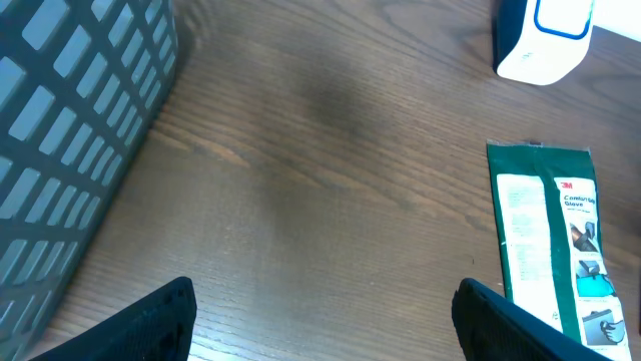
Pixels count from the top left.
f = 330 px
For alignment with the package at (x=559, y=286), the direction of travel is right.
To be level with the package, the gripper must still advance 18.7 centimeters.
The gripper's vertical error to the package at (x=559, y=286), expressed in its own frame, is 17.9 centimeters down.
